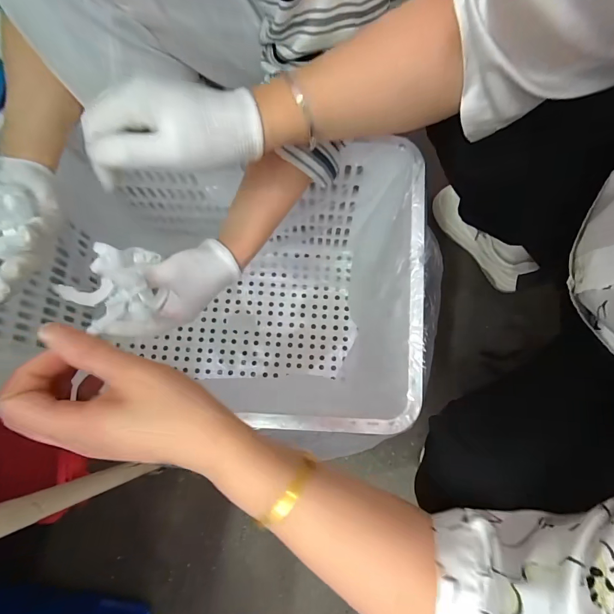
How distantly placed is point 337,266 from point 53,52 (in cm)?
49.9

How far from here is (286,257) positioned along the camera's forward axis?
2.434 feet

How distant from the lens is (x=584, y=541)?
0.166 metres

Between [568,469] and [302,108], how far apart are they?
35.8cm

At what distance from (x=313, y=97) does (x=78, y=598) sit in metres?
0.824

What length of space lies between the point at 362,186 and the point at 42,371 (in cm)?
46.4

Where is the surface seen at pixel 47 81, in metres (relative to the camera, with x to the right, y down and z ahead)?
(-0.290, -0.248, 0.439)

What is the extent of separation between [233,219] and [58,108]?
259 millimetres

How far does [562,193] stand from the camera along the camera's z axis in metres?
0.555

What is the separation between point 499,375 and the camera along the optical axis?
0.672 metres

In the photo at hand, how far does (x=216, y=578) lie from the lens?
0.604m

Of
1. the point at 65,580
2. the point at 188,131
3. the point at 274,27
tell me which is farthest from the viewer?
the point at 65,580

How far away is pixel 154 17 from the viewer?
37.9 centimetres

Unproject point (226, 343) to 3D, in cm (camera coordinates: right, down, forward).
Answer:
(-15.7, 7.8, 69.9)

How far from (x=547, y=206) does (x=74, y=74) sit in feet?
2.130

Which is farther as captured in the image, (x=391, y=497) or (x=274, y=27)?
(x=274, y=27)

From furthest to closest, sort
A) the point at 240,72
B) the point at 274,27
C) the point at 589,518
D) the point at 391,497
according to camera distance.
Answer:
1. the point at 240,72
2. the point at 274,27
3. the point at 391,497
4. the point at 589,518

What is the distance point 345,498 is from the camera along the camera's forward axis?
215 millimetres

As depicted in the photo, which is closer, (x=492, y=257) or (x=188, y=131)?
(x=188, y=131)

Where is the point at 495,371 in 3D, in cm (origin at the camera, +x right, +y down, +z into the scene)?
(37.9, 13.5, 67.6)

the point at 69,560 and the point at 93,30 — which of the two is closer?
the point at 93,30

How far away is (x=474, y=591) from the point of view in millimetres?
192

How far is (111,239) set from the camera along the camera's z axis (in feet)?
2.206
